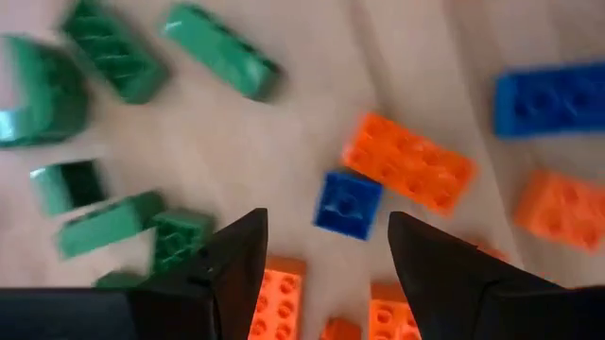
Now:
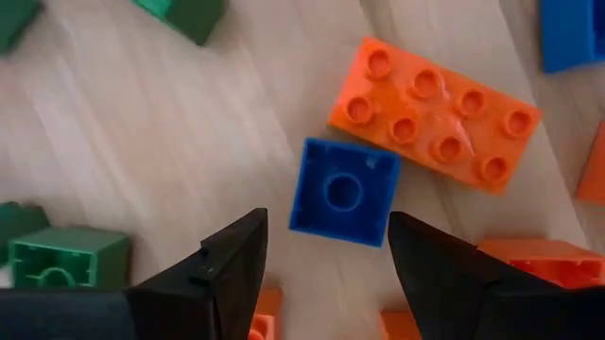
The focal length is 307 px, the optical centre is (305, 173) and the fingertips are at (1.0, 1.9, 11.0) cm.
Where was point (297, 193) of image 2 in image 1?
[317, 205]
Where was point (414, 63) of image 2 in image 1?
[396, 132]
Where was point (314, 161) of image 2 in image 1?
[330, 186]
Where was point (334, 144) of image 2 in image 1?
[343, 177]
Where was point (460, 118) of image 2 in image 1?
[423, 167]
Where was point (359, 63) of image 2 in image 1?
[362, 129]
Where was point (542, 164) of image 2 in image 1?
[488, 196]
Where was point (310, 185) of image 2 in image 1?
[327, 200]
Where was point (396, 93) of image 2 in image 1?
[384, 148]
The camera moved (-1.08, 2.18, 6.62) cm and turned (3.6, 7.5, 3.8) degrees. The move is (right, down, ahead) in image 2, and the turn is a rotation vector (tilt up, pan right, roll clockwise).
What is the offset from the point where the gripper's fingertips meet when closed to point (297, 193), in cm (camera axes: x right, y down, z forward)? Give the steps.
In image 1: (317, 205)
Lens distortion: small
With the camera's turn undone = (317, 205) rotated by (-3.6, -7.5, -3.8) degrees = (279, 225)
Shift in y = 225 - 193 = 32 px
Pixels from centre = 225 - 173 = 52 px
Depth = (focal length * move down - pixels from centre * move ahead) / shift = (307 * 2.18 - 52 * 6.62) / 32 = (669.26 - 344.24) / 32 = 325.02 / 32 = 10.2 cm
Right of the camera = (x - centre x) * depth / focal length = (297 - 305) * 10.2 / 307 = -0.3 cm
Down from the camera = (y - centre y) * depth / focal length = (193 - 173) * 10.2 / 307 = 0.7 cm
Offset = (right, down, depth) - fingertips = (-0.3, 0.7, 10.2) - (1.0, 1.9, 11.0) = (-1.3, -1.2, -0.8) cm
Between the fingers? maybe
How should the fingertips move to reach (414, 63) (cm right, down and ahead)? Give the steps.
In image 1: (396, 132)
Lens distortion: small
With the camera's turn undone = (396, 132) rotated by (-3.6, -7.5, -3.8) degrees = (351, 148)
Shift in y = 148 - 63 = 85 px
Pixels from centre = 148 - 173 = -25 px
Depth = (focal length * move down - pixels from centre * move ahead) / shift = (307 * 2.18 - (-25) * 6.62) / 85 = (669.26 - (-165.5)) / 85 = 834.76 / 85 = 9.8 cm
Right of the camera = (x - centre x) * depth / focal length = (414 - 305) * 9.8 / 307 = 3.5 cm
Down from the camera = (y - centre y) * depth / focal length = (63 - 173) * 9.8 / 307 = -3.5 cm
Offset = (right, down, depth) - fingertips = (3.5, -3.5, 9.8) - (1.0, 1.9, 11.0) = (2.5, -5.4, -1.2) cm
Between the fingers? no
